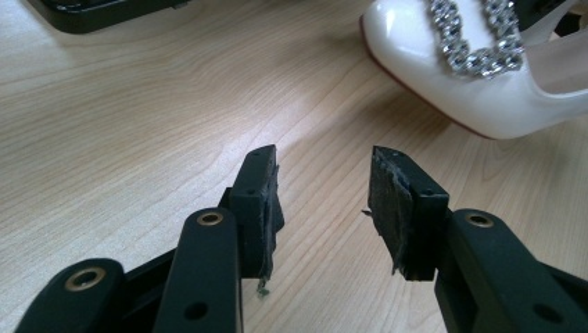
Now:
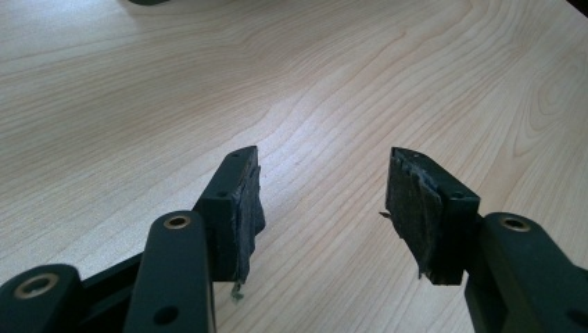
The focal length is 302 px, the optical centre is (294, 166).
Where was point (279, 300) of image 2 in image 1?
out of view
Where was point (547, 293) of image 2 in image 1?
on the gripper
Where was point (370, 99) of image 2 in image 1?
[334, 129]
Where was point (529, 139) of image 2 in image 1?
[497, 161]
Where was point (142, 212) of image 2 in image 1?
hidden
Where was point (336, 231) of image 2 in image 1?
[295, 286]
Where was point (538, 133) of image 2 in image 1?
[506, 154]
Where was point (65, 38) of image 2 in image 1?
out of view
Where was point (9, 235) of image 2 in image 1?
out of view
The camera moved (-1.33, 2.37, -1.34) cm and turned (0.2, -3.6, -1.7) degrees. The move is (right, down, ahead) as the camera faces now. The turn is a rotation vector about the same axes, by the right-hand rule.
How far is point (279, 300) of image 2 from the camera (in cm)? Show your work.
Match in image 1: out of view, so can't triangulate
Depth by eye ≈ 12.8 cm
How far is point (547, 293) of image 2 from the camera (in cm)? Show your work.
Match in image 1: it moves with the camera, so can't triangulate
Depth by eye ≈ 5.1 cm
